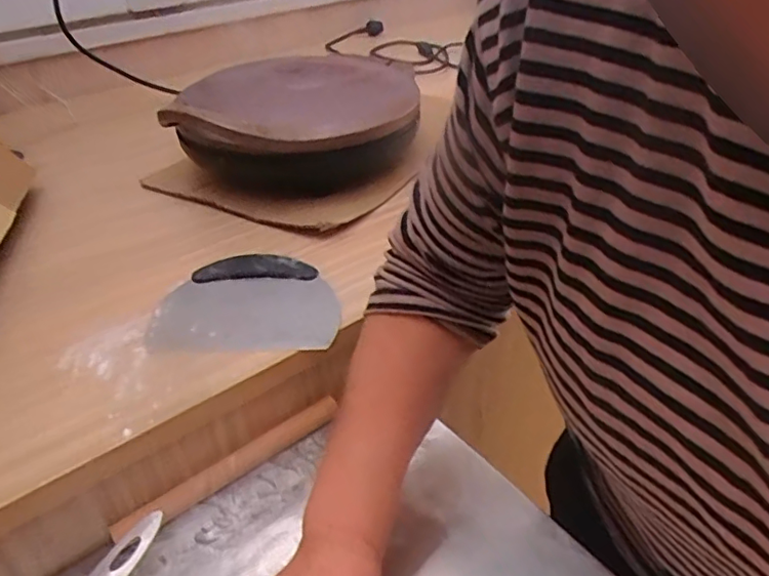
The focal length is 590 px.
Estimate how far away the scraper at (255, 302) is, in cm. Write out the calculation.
Edge pixels: (156, 308), (341, 307)
Real size ≈ 16.2 cm
Apparent size = √((341 - 156)² + (308 - 307)²) = 185 px
Distance from the camera = focal length × real size / apparent size = 590 × 16.2 / 185 = 51.7 cm
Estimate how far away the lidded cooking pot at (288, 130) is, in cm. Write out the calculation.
Edge pixels: (157, 117), (420, 117)
Real size ≈ 31.5 cm
Apparent size = 420 - 157 = 263 px
Distance from the camera = focal length × real size / apparent size = 590 × 31.5 / 263 = 70.7 cm
